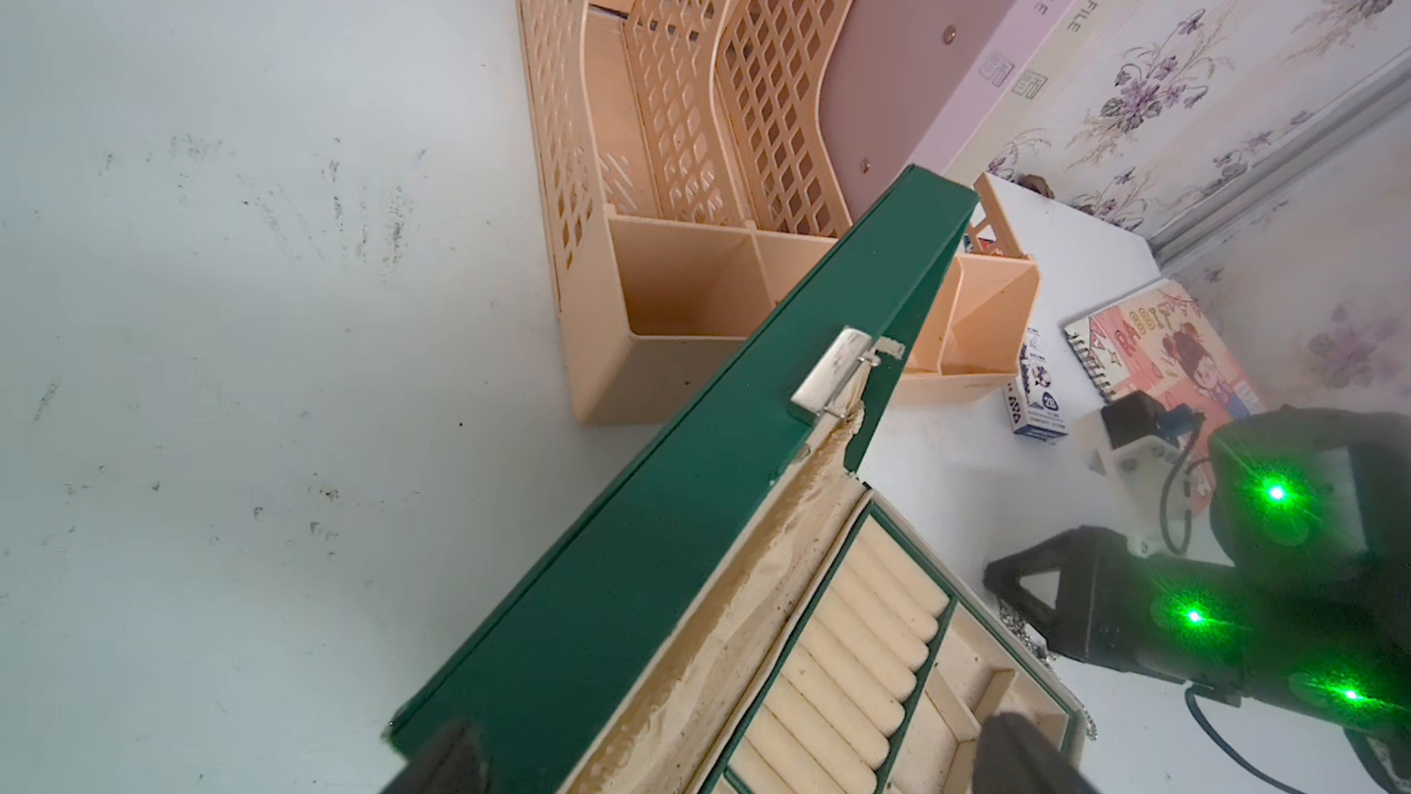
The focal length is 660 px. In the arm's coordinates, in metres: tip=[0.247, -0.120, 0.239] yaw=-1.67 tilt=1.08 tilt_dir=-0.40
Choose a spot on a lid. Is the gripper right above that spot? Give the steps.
Lid: pixel (544, 672)
Spot straight below the gripper: (466, 778)
Gap right in the image ≈ -0.021 m, ignoring height (the point only appears right of the landing spot because of the viewpoint)
Gap up in the image ≈ 0.012 m
Image right, in the arm's axes = (cos(yaw), sin(yaw)) = (cos(-1.67), sin(-1.67)) = (-0.099, -0.995)
Image up, in the arm's axes = (-sin(yaw), cos(yaw)) = (0.995, -0.099)
Move = gap right × image right + gap up × image up = -0.021 × (-0.099, -0.995) + 0.012 × (0.995, -0.099) = (0.014, 0.020) m
Target = tip + move = (0.247, -0.120) + (0.014, 0.020) = (0.261, -0.100) m
Distance to move = √(0.014² + 0.020²) = 0.024 m
Lined up (within 0.02 m)? 0.024 ≥ 0.02, so no
